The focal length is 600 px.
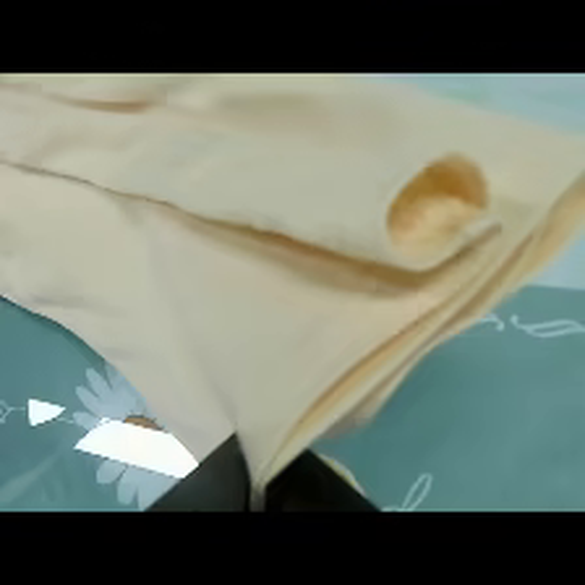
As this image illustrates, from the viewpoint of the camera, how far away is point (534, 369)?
280 mm

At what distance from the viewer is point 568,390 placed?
276mm
